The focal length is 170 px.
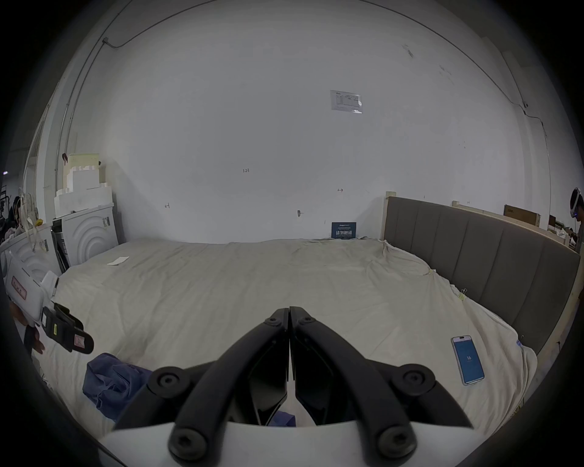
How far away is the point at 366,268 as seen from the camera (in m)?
0.678

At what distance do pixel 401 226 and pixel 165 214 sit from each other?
1.593m

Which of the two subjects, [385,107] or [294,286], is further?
[385,107]

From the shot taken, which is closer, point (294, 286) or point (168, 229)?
point (294, 286)

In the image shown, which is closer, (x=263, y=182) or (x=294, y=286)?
(x=294, y=286)

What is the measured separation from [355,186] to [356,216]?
8.12 inches

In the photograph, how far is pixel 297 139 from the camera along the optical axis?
984 millimetres

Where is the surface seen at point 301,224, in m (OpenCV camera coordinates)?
(0.059, -0.064, 1.128)

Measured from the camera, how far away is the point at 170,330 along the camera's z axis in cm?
33.8

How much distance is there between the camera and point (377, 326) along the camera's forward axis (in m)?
0.376

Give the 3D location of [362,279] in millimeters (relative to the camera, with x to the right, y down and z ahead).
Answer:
(263, 170, 601)

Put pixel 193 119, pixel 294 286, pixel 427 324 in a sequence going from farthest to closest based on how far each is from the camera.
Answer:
1. pixel 193 119
2. pixel 294 286
3. pixel 427 324

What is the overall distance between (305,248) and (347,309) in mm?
517

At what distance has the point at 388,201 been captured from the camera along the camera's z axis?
98.4 cm

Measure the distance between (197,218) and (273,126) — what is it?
31.59 inches

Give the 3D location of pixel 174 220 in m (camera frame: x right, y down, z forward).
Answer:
(-0.882, -0.098, 1.097)

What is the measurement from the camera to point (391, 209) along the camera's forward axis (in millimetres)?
958

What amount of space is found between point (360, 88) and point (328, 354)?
4.702 ft

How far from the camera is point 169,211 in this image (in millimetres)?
1078

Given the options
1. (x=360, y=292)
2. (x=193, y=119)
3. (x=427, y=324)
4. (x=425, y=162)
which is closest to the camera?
(x=427, y=324)

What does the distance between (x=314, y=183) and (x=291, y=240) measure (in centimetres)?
39.1

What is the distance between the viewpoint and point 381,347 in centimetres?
31.1

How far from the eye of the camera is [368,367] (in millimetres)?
47
